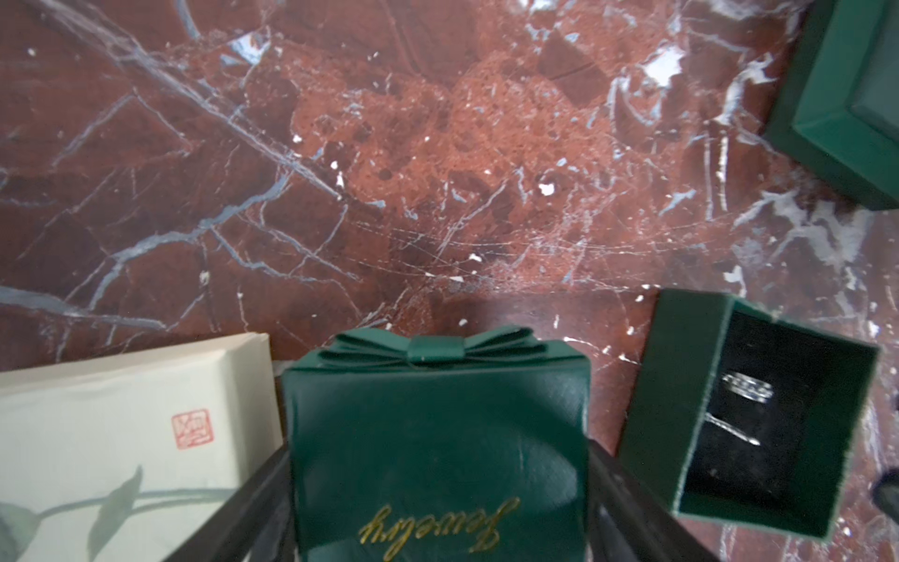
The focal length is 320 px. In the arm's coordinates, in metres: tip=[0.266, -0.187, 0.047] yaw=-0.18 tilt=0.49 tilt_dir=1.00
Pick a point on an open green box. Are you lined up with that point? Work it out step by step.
Open green box: pixel (675, 389)
Where the gripper would land: (447, 458)
Error right in the picture ≈ 0.101 m
Error up in the picture ≈ 0.005 m
Picture right, in the arm's axes = (cos(yaw), sin(yaw)) = (cos(-0.18), sin(-0.18)) = (0.984, -0.179)
Picture up, in the arm's axes = (-sin(yaw), cos(yaw)) = (0.179, 0.984)
Move = error right × picture right + error up × picture up = 0.101 × (0.984, -0.179) + 0.005 × (0.179, 0.984) = (0.100, -0.013) m
New position = tip + move = (0.266, -0.187) + (0.100, -0.013) = (0.366, -0.200) m
Length of the move = √(0.100² + (-0.013)²) = 0.101 m
Lined up (within 0.02 m)? 0.101 ≥ 0.02, so no
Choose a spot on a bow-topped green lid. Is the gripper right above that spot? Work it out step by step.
Bow-topped green lid: pixel (437, 414)
Where the gripper would land: (447, 458)
Error right in the picture ≈ -0.005 m
Error up in the picture ≈ 0.018 m
Picture right, in the arm's axes = (cos(yaw), sin(yaw)) = (cos(-0.18), sin(-0.18)) = (0.984, -0.179)
Picture up, in the arm's axes = (-sin(yaw), cos(yaw)) = (0.179, 0.984)
Move = error right × picture right + error up × picture up = -0.005 × (0.984, -0.179) + 0.018 × (0.179, 0.984) = (-0.002, 0.019) m
New position = tip + move = (0.266, -0.187) + (-0.002, 0.019) = (0.264, -0.168) m
Length of the move = √((-0.002)² + 0.019²) = 0.019 m
Lined up (within 0.02 m)? 0.019 < 0.02, so yes
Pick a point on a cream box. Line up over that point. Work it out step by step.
Cream box: pixel (122, 428)
Where the gripper would land: (447, 458)
Error right in the picture ≈ -0.084 m
Error up in the picture ≈ 0.015 m
Picture right, in the arm's axes = (cos(yaw), sin(yaw)) = (cos(-0.18), sin(-0.18)) = (0.984, -0.179)
Picture up, in the arm's axes = (-sin(yaw), cos(yaw)) = (0.179, 0.984)
Move = error right × picture right + error up × picture up = -0.084 × (0.984, -0.179) + 0.015 × (0.179, 0.984) = (-0.080, 0.030) m
New position = tip + move = (0.266, -0.187) + (-0.080, 0.030) = (0.186, -0.157) m
Length of the move = √((-0.080)² + 0.030²) = 0.085 m
Lined up to begin with (within 0.02 m)? 0.085 ≥ 0.02, so no
